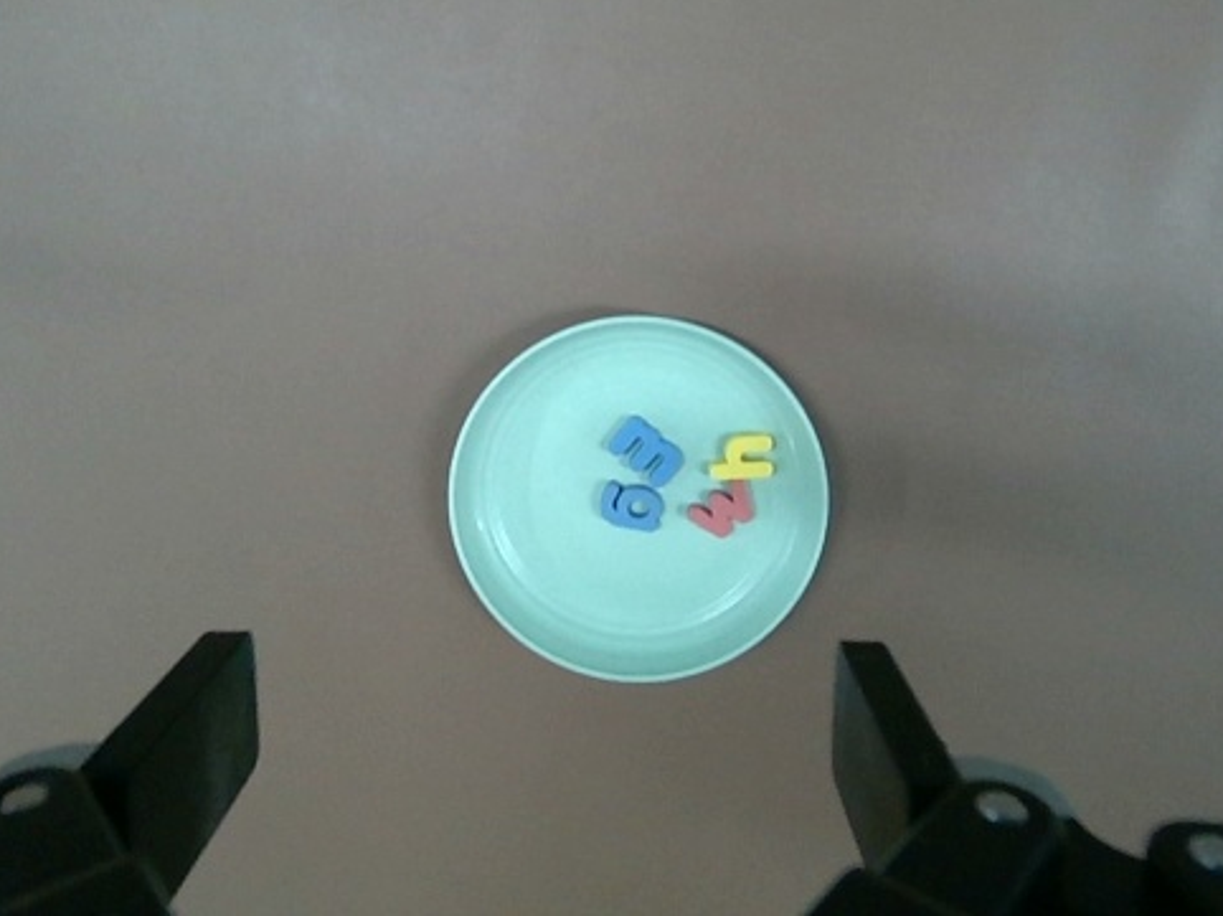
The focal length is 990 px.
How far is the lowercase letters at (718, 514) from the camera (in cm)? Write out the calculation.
Real size ≈ 3.3 cm
Edges: (699, 527), (750, 493)
Size in pixels = √((750 - 699)² + (527 - 493)²) = 61 px
Distance = focal length × real size / size in pixels = 990 × 3.3 / 61 = 53.6 cm
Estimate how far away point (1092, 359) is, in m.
0.526
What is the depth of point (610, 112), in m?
0.516
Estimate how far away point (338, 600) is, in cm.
55.6
